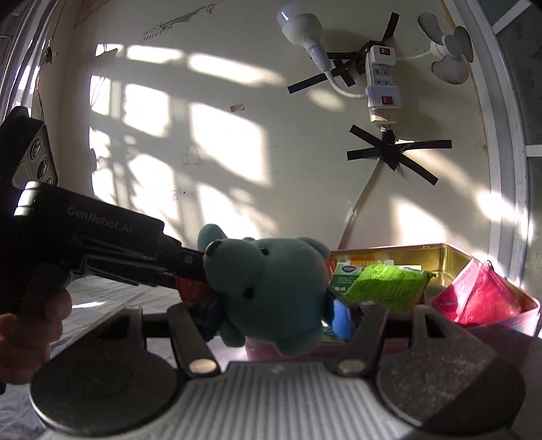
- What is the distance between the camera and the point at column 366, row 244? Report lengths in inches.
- Roughly 19.9 inches.
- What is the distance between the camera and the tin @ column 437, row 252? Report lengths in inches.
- Roughly 16.5 inches.
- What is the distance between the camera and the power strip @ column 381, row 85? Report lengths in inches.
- Roughly 15.6 inches.
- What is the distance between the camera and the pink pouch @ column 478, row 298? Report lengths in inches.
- Roughly 6.8 inches.
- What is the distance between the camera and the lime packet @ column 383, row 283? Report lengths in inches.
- Roughly 10.0 inches.
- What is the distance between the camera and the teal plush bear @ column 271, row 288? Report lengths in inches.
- Roughly 4.4 inches.
